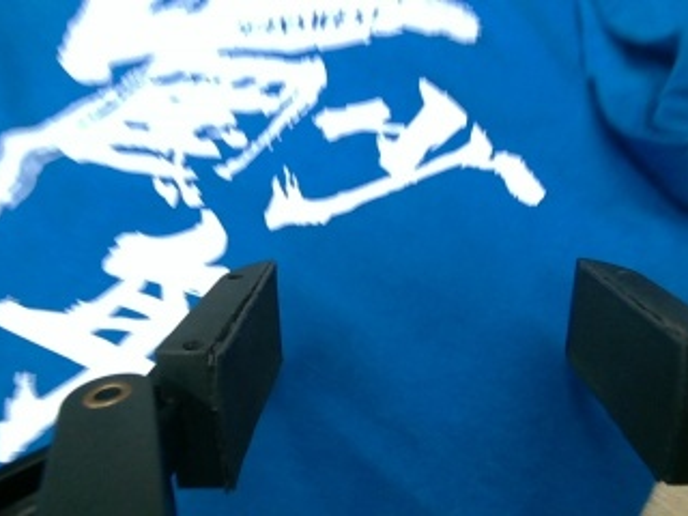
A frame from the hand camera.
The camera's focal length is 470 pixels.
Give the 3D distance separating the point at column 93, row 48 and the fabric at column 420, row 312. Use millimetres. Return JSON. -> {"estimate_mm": 150}
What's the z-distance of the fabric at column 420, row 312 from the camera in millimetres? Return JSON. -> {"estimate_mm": 98}
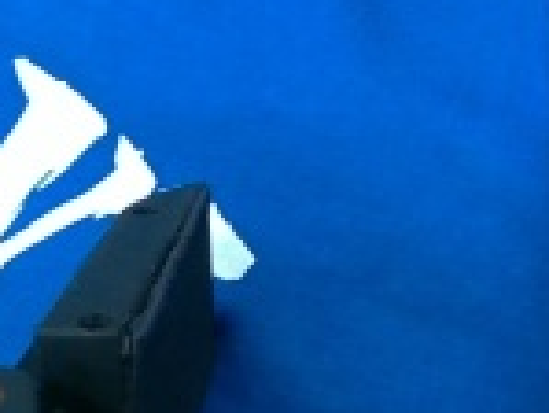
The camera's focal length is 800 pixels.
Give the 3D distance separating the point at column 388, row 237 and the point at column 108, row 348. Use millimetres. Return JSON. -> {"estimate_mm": 42}
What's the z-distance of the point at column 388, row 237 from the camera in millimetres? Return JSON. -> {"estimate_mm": 99}
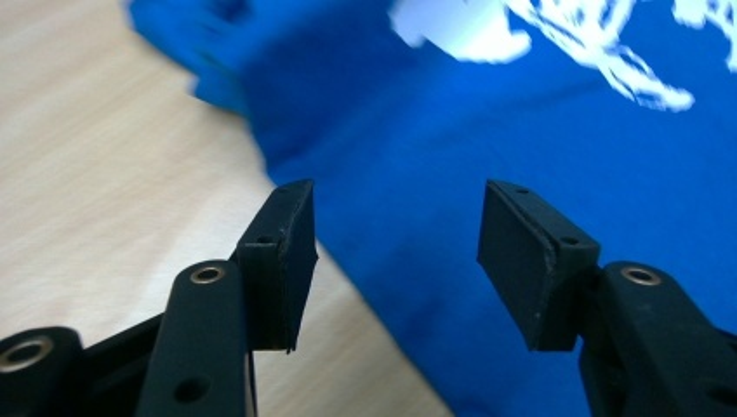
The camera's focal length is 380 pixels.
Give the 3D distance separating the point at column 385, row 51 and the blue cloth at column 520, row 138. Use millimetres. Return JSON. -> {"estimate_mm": 69}
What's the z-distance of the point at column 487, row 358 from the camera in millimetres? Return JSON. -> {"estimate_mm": 118}
